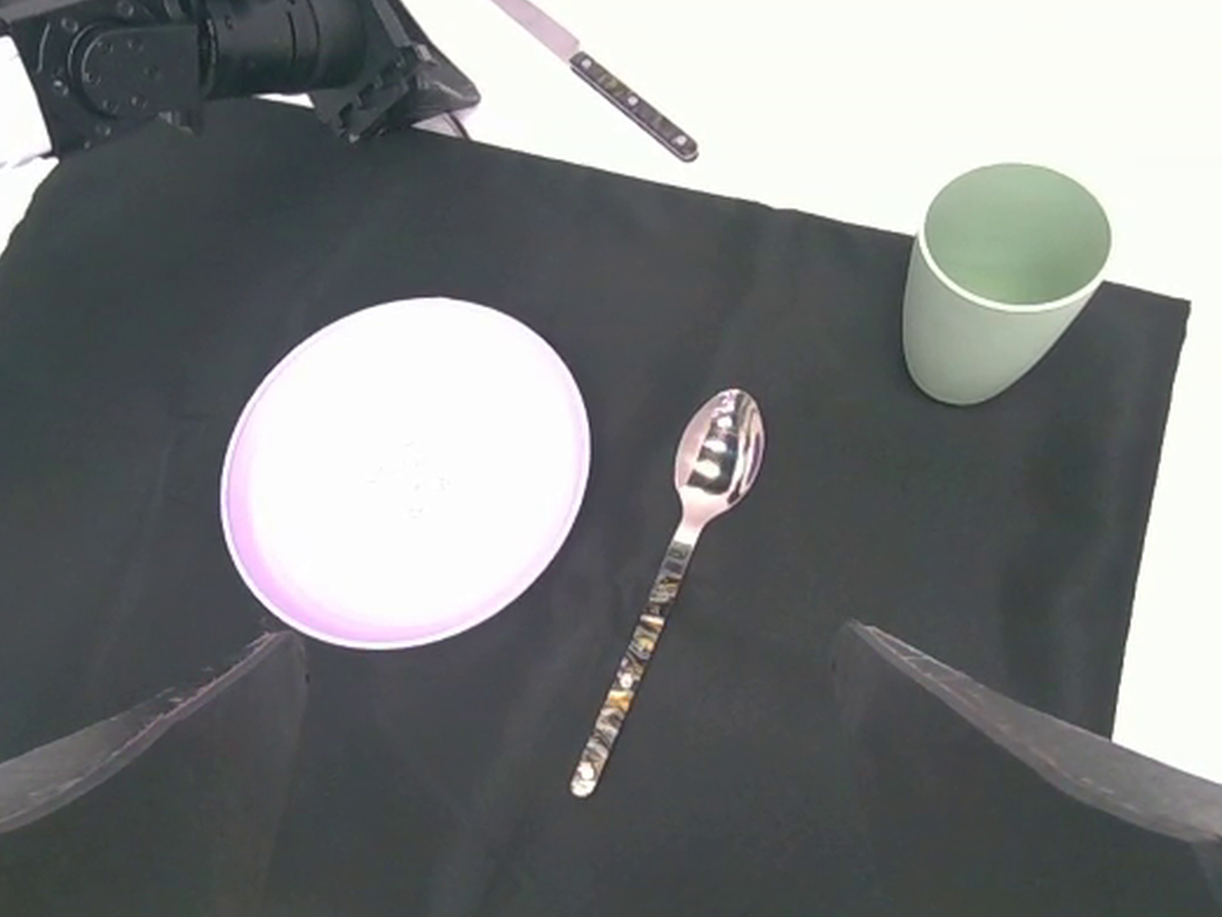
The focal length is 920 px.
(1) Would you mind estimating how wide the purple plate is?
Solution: Approximately 197 mm.
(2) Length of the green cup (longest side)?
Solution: Approximately 109 mm.
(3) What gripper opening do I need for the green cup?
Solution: Approximately 76 mm.
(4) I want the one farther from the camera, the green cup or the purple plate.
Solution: The purple plate.
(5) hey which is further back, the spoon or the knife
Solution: The knife.
